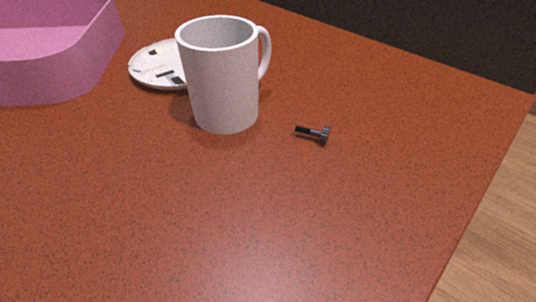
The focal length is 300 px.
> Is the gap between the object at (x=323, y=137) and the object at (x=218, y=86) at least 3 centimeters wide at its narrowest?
Yep
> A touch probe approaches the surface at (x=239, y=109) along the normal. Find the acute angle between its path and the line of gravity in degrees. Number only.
89
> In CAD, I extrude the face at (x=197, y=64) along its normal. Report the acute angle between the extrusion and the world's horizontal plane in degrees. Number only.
1
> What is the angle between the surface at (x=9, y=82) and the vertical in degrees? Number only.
0
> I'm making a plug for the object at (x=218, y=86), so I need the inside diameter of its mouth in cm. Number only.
7
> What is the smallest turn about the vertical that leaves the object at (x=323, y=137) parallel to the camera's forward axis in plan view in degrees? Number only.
70
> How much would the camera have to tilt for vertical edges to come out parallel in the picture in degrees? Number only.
45
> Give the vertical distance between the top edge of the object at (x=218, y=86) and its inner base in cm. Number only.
10
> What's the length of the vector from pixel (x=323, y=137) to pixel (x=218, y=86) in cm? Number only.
12
